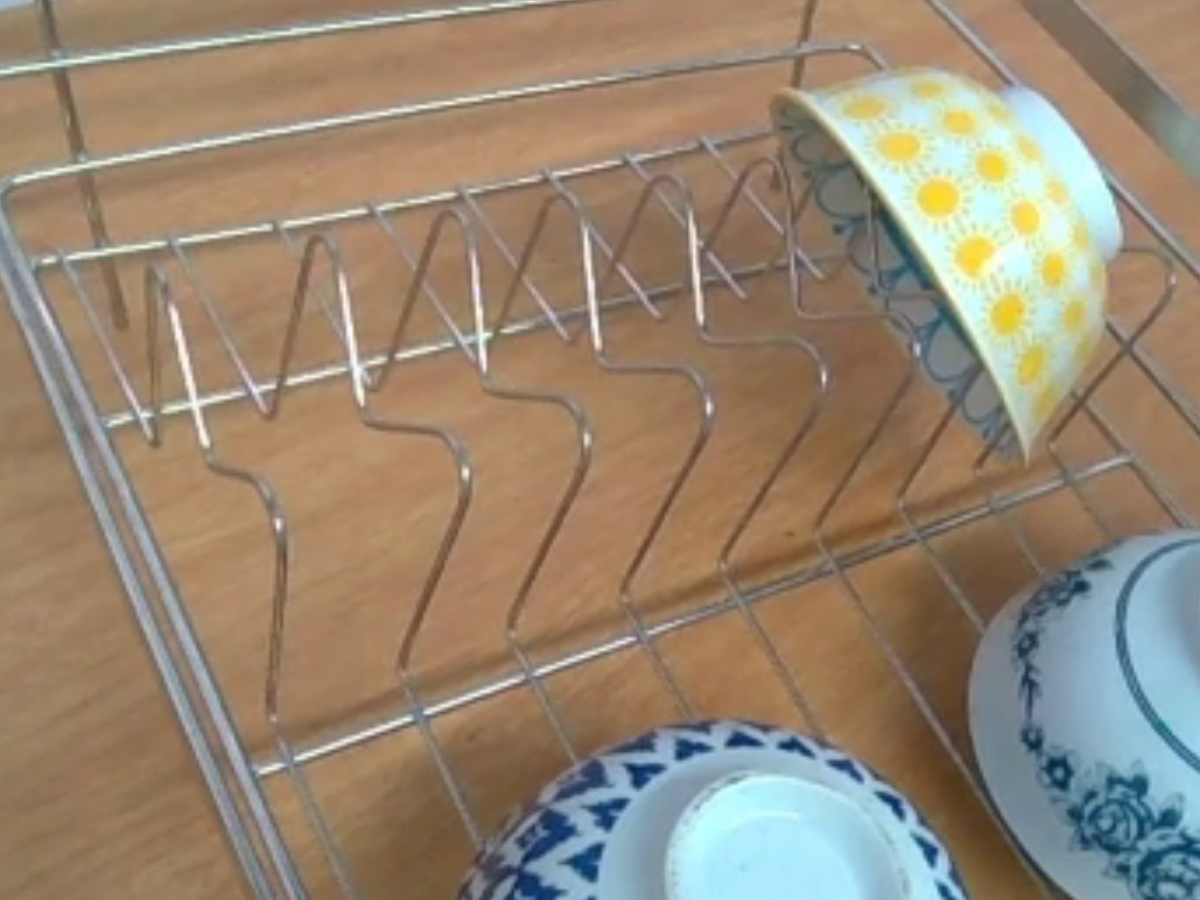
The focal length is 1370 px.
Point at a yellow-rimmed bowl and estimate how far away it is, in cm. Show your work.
Position in the image: (991, 239)
Endpoints: (871, 75), (1086, 373)
Apparent size = sqrt((1086 - 871)**2 + (373 - 75)**2) = 367 px
Real size ~ 9.3 cm
Distance from the camera = focal length * real size / apparent size = 1370 * 9.3 / 367 = 34.7 cm
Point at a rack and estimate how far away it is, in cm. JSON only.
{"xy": [519, 457], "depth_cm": 40.4}
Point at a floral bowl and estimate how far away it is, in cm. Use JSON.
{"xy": [1194, 712], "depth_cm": 31.0}
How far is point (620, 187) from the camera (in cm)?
48.2
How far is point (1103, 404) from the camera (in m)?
0.475
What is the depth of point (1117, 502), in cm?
44.9
